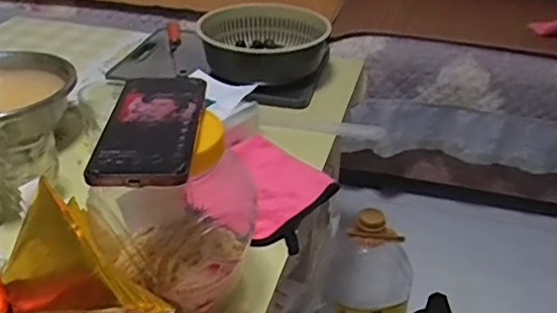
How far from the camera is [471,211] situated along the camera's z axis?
1534mm

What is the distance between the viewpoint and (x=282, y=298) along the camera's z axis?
98.5 centimetres

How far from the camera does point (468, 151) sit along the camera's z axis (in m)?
1.387

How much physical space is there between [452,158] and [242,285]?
95.8 centimetres

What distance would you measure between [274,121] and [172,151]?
18.72 inches

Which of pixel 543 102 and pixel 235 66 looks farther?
pixel 543 102

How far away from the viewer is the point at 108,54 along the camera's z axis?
1.088m

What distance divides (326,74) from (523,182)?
0.657 meters

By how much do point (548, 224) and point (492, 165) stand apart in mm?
242

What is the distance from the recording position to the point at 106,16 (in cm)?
158.9

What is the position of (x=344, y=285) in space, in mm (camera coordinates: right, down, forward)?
(124, 242, 1096)

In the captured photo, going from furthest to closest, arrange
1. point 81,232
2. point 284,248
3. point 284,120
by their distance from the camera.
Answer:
point 284,120 > point 284,248 > point 81,232

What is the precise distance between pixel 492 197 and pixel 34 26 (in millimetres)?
1158

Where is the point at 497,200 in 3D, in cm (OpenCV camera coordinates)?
(56.4, 11.3, 149.9)

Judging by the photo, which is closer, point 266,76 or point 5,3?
point 266,76

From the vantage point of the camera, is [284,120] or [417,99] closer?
[284,120]

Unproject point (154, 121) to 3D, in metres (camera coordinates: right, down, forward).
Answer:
(-0.101, -0.028, 0.477)

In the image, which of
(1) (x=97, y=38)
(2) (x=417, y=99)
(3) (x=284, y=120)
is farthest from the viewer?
(2) (x=417, y=99)

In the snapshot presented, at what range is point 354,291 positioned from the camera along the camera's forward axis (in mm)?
1100

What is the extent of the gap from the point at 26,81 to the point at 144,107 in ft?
1.379

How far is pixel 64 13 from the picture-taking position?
1569 mm

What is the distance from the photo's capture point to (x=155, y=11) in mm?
1555

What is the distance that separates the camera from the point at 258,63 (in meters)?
0.928
